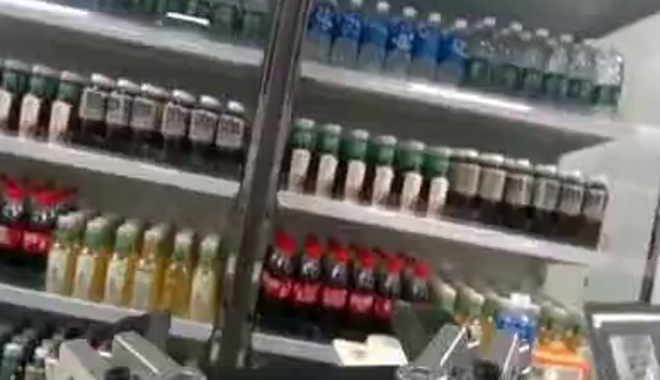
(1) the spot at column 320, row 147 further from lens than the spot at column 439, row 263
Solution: No
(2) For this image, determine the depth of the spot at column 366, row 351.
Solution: Around 115 cm.
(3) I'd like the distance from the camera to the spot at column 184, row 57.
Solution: Looks like 151 cm.
